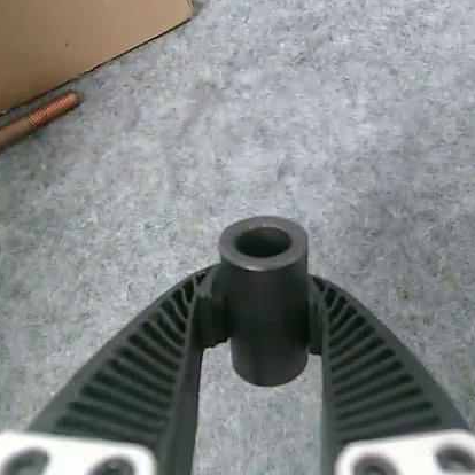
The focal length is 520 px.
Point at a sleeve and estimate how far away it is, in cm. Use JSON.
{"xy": [263, 304], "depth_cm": 11.7}
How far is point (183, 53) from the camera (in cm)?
29.1
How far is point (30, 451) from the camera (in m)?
0.073
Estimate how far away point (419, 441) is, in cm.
7.6
